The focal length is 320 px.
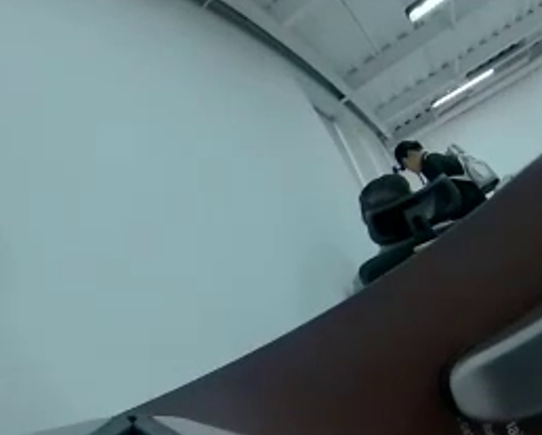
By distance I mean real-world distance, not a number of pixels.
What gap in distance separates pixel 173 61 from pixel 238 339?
0.991 meters

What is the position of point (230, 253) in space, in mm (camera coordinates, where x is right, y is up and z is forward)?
(-107, -96, 869)

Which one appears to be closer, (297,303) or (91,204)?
(91,204)

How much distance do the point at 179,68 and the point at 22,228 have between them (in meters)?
0.926

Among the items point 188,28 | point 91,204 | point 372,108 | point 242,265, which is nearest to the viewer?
point 91,204

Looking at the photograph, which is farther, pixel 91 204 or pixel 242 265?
pixel 242 265

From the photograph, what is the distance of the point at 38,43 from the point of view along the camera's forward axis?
61.8cm

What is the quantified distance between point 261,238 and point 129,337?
0.600 metres

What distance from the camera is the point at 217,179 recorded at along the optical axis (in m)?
0.981

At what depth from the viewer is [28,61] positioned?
56.6 cm

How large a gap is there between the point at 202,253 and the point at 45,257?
404mm

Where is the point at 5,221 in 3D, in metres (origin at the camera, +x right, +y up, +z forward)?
(-0.414, 0.006, 0.386)

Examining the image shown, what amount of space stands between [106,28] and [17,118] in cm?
58.9

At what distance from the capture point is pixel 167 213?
2.385ft

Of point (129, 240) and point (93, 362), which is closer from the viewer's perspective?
point (93, 362)

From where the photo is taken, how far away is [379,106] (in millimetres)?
5137

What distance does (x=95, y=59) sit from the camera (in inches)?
30.23

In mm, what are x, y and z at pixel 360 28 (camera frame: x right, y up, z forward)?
(942, 1763, 3051)

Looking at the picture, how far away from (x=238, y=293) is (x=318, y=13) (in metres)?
2.604

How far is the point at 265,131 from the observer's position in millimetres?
1481

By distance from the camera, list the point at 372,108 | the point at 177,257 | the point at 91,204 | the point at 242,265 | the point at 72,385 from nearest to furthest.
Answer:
the point at 72,385
the point at 91,204
the point at 177,257
the point at 242,265
the point at 372,108

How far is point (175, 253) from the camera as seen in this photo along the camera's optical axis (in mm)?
695

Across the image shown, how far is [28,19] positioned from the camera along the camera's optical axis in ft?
2.043
